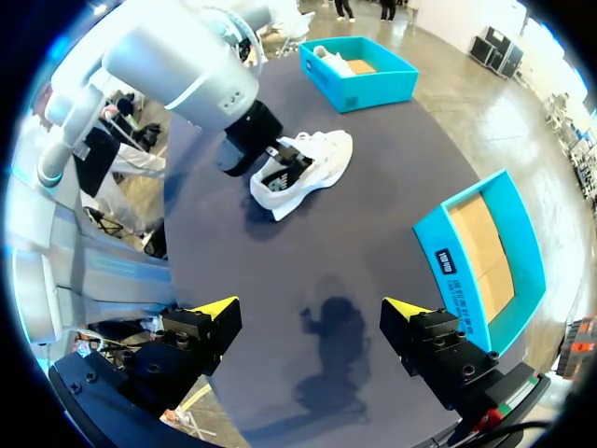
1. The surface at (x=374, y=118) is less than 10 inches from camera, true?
No
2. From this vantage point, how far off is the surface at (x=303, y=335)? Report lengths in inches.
15.2 inches
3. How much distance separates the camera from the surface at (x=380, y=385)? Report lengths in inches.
13.1 inches
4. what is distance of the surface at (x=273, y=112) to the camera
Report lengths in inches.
22.4 inches
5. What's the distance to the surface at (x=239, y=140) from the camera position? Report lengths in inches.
9.1 inches
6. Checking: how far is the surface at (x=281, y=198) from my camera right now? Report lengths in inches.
15.7 inches
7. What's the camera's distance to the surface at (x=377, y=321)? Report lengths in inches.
15.0 inches
